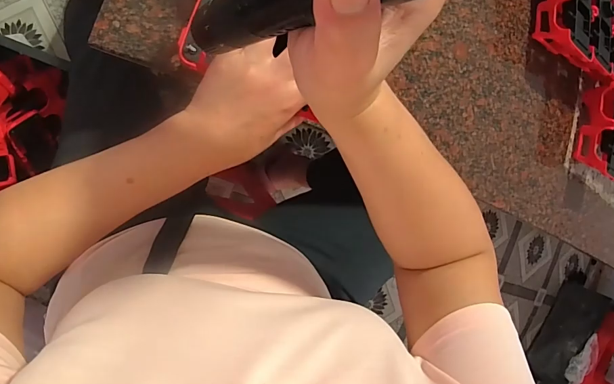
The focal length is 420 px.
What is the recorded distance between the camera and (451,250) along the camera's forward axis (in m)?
0.303

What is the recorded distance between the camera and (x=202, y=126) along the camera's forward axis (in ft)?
0.970

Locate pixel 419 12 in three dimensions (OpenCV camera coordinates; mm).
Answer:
(48, -68, 152)

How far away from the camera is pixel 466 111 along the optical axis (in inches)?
20.50

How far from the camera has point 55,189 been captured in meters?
0.256

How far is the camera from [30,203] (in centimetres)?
24.4

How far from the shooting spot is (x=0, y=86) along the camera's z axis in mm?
602

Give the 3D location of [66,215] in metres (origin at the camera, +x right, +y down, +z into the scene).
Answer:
(-0.164, 0.020, 0.254)

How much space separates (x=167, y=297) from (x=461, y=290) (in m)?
0.219

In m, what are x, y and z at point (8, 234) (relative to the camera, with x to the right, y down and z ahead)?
(-0.199, 0.034, 0.231)

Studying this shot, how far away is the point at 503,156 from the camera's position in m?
0.566

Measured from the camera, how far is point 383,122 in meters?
0.221

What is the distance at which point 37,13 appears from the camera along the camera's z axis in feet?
2.696

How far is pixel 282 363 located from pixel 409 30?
0.179 meters
